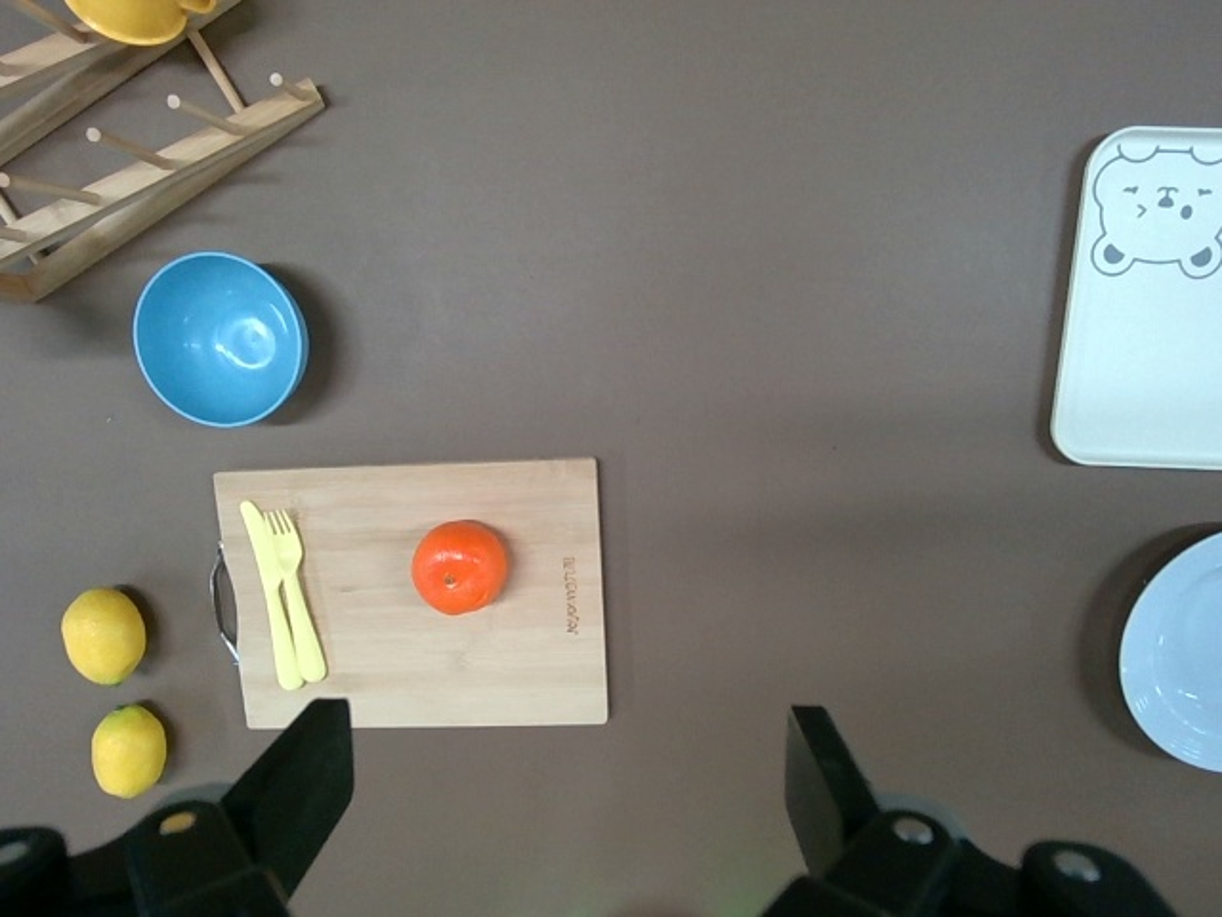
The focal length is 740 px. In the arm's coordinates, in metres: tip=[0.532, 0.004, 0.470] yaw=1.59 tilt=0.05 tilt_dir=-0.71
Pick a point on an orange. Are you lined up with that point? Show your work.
Orange: pixel (461, 562)
Spot straight below the gripper: (623, 470)
Gap right in the image ≈ -0.127 m
Gap up in the image ≈ -0.062 m
Image right, in the arm's axes = (cos(yaw), sin(yaw)) = (cos(1.59), sin(1.59)) = (-0.019, 1.000)
Image up, in the arm's axes = (-sin(yaw), cos(yaw)) = (-1.000, -0.019)
Move = gap right * image right + gap up * image up = -0.127 * (-0.019, 1.000) + (-0.062) * (-1.000, -0.019) = (0.064, -0.126) m
Goal = tip + move = (0.532, 0.004) + (0.064, -0.126) = (0.596, -0.122) m
Length of the move = sqrt(0.064^2 + (-0.126)^2) = 0.141 m
Lined up (within 0.02 m)? 0.141 >= 0.02, so no
